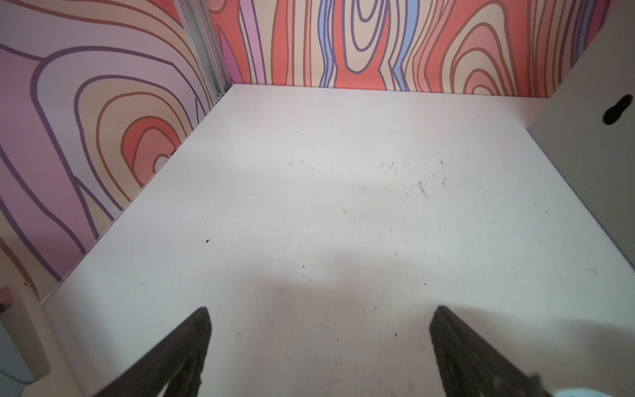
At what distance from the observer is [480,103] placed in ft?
1.11

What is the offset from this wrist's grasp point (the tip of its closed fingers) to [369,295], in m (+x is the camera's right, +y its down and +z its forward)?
(0.040, 0.022, 0.077)

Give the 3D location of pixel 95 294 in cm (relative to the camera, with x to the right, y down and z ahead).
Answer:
(-18.2, 7.6, 18.0)

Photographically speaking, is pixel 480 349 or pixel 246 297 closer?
pixel 480 349

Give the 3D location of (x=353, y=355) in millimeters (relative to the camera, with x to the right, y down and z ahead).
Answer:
(22, 100, 148)

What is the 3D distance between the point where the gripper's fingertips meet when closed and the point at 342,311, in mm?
78

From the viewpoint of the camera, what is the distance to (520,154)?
0.864 ft

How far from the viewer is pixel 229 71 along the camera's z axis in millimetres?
440

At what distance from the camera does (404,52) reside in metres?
0.37

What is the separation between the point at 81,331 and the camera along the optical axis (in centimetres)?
16.4

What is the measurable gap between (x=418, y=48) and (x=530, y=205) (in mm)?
278

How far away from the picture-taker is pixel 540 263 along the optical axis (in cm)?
18.1

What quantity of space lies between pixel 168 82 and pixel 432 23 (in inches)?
16.36

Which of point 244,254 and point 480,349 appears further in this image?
point 244,254

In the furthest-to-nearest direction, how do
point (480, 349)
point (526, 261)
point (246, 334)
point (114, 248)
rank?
1. point (114, 248)
2. point (526, 261)
3. point (246, 334)
4. point (480, 349)

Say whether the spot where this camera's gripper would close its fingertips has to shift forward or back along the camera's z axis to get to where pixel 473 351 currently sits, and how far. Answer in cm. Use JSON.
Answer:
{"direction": "back", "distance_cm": 2.4}

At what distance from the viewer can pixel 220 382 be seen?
14.2cm

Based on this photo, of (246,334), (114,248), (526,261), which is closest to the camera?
(246,334)

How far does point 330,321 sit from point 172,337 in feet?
0.37

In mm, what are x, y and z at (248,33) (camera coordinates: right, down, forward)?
(-124, -264, 389)

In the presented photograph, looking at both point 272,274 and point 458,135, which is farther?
point 458,135

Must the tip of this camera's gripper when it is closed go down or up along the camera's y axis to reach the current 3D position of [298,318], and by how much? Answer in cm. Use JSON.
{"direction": "down", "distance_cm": 3.4}

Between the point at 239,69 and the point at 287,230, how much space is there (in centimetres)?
36.7

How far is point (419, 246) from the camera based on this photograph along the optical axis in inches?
7.65

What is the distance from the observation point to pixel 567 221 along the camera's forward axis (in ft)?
0.67

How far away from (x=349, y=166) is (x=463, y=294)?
6.18 inches

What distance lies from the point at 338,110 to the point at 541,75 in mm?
333
